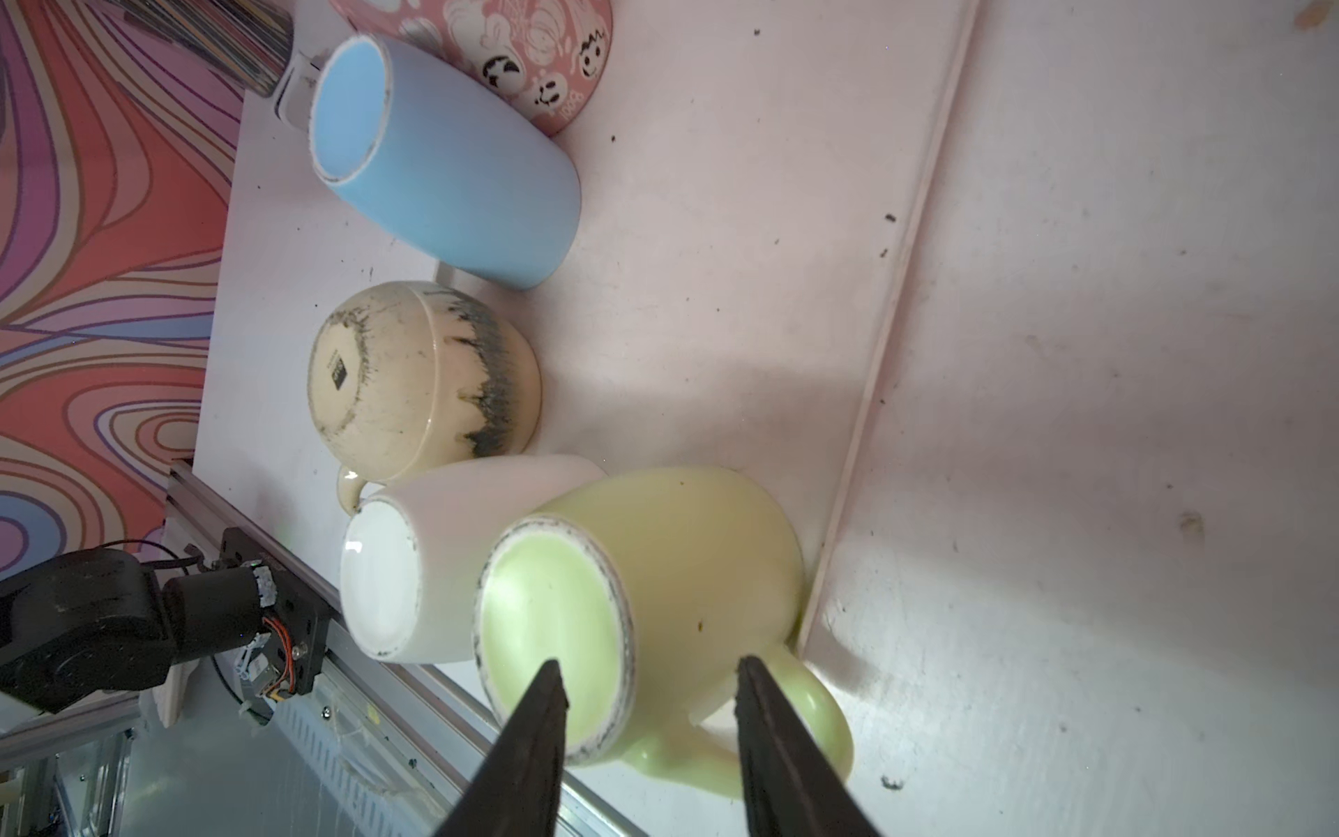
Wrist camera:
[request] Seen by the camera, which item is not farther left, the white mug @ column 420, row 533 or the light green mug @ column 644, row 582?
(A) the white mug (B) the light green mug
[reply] B
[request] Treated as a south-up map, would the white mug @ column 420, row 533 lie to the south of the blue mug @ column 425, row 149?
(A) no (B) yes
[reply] A
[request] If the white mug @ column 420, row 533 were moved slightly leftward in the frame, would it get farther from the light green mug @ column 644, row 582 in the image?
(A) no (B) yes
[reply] B
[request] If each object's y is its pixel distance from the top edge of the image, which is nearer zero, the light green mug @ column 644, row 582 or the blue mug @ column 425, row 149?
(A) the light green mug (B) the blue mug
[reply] B
